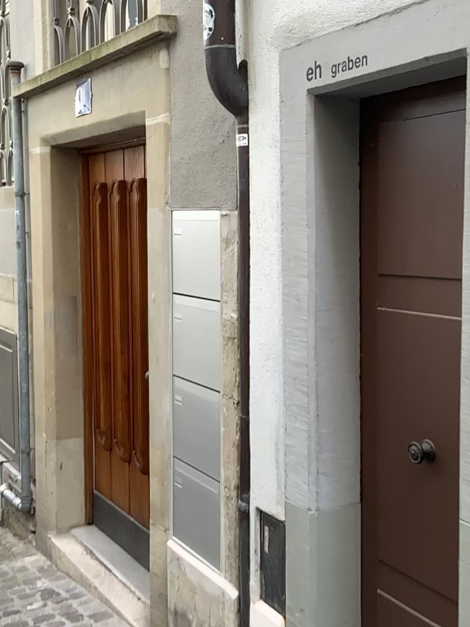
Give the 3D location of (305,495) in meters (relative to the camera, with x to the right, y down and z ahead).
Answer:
(0.21, 0.53, 2.47)

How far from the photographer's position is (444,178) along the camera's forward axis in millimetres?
2106

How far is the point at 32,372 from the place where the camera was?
4814mm

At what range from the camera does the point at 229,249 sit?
2.79 m

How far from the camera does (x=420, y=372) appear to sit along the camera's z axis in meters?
2.25

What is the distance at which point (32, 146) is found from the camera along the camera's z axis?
182 inches

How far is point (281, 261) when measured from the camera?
8.09 ft

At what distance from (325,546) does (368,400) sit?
1.47 ft

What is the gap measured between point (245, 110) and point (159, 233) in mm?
811

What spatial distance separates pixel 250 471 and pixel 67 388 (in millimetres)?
2163

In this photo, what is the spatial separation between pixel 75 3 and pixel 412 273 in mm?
2715

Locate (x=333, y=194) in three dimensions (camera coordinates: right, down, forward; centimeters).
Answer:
(28, -34, 240)

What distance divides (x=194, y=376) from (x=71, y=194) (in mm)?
1779

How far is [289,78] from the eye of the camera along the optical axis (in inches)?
93.9

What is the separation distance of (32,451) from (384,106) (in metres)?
3.30

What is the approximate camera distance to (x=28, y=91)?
4.72 metres

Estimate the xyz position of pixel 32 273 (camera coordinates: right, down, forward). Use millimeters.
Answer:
(-1122, -223, 4741)

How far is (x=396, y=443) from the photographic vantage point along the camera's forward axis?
2.37 m
